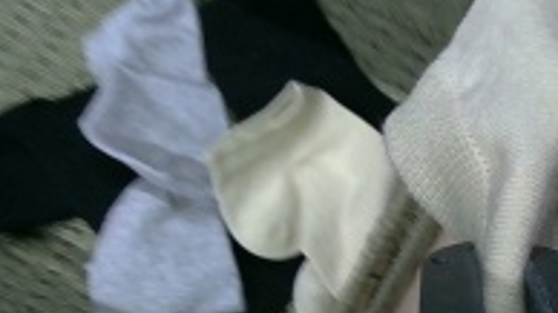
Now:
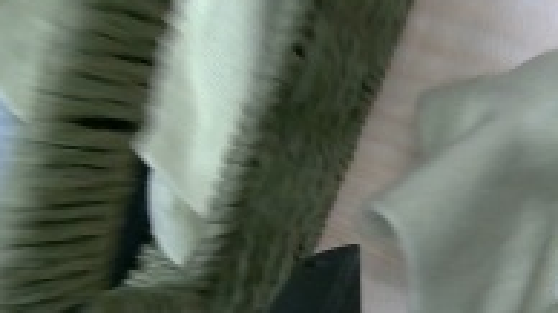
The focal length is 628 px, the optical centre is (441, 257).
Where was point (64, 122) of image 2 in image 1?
[366, 274]
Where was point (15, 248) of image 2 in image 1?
out of view
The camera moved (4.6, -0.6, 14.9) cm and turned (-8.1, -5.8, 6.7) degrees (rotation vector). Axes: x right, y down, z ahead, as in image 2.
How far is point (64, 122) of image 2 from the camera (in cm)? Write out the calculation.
Match in image 1: (366, 274)
Lens distortion: small
With the camera's turn undone = (366, 274) rotated by (8.1, 5.8, -6.7) degrees = (427, 190)
Shift in x = 427 − 64 = 363 px
Pixels from centre = 427 − 441 = -14 px
Depth = (focal length × move right − pixels from centre × move ahead) / shift = (628 × 4.6 − (-14) × 14.9) / 363 = (2888.8 − (-208.6)) / 363 = 3097.4 / 363 = 8.5 cm
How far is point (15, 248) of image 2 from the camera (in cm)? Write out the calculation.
Match in image 1: out of view, so can't triangulate
Estimated depth ≈ 8.6 cm
